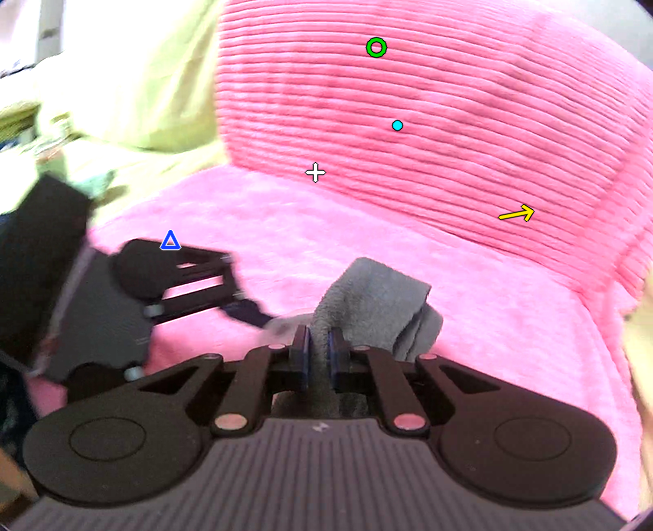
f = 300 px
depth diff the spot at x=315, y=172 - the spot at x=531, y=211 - 0.106 m
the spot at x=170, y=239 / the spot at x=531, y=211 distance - 0.507 m
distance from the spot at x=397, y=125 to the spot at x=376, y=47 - 0.120 m
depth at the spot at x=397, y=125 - 0.381 m
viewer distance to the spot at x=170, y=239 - 0.353 m
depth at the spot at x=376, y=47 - 0.334 m
